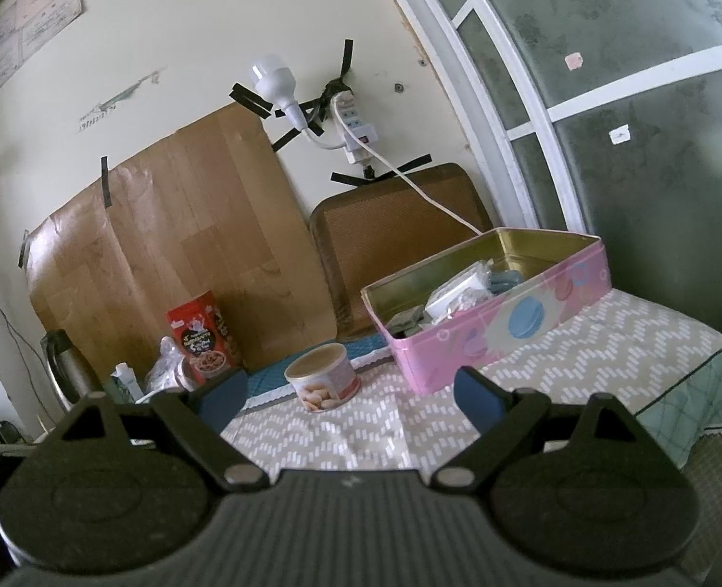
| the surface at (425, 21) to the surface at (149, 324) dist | 90 cm |
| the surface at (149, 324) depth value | 69 cm |
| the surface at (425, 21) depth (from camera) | 60 cm |
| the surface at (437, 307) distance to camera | 47 cm |
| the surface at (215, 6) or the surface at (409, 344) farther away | the surface at (215, 6) |
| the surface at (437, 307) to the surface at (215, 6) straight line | 81 cm |
